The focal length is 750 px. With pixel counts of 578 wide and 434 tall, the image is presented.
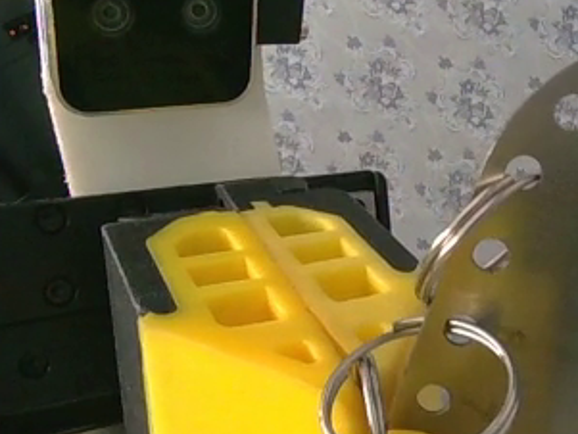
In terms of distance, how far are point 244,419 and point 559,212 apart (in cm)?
5.1

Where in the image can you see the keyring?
[329,406]

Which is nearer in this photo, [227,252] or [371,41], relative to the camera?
[227,252]

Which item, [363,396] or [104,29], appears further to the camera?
[104,29]

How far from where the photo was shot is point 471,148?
0.700m

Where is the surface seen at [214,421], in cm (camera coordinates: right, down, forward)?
(-1.0, 2.9, 10.9)

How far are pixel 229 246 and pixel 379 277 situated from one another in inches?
1.24

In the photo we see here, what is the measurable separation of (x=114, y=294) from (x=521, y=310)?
0.074 m

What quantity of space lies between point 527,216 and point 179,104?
9.9 cm

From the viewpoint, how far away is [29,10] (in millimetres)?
230

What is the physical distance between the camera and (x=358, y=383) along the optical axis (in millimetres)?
95

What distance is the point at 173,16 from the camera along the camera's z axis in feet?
0.532

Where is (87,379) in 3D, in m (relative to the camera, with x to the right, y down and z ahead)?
(-0.043, 0.035, 0.167)

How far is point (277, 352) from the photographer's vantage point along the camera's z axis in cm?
10.6

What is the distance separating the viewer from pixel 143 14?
16.0cm

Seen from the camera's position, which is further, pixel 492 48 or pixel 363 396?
pixel 492 48

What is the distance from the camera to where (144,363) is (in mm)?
115

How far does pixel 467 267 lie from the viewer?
0.096 m
